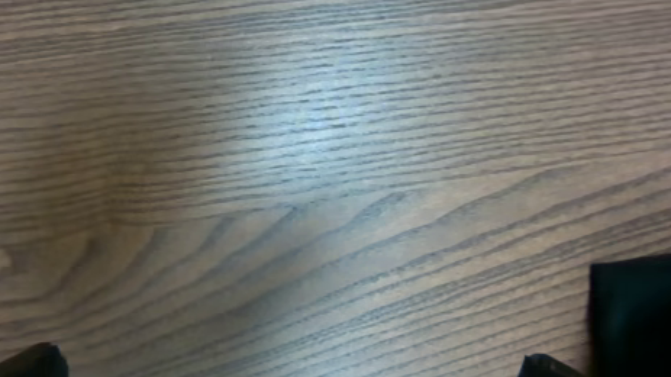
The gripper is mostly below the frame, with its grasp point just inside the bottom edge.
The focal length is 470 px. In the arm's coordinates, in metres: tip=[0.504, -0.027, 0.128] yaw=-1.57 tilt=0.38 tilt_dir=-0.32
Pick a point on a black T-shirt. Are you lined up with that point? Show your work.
Black T-shirt: pixel (661, 322)
Where the gripper would land: (257, 247)
Error right in the picture ≈ 0.222 m
Error up in the picture ≈ -0.044 m
Picture right, in the arm's axes = (cos(yaw), sin(yaw)) = (cos(-1.57), sin(-1.57)) = (0.001, -1.000)
Picture up, in the arm's axes = (-sin(yaw), cos(yaw)) = (1.000, 0.001)
Move = error right × picture right + error up × picture up = 0.222 × (0.001, -1.000) + (-0.044) × (1.000, 0.001) = (-0.044, -0.222) m
New position = tip + move = (0.504, -0.027) + (-0.044, -0.222) = (0.460, -0.249) m
Length of the move = √((-0.044)² + (-0.222)²) = 0.226 m
Lined up (within 0.02 m)? 0.226 ≥ 0.02, so no
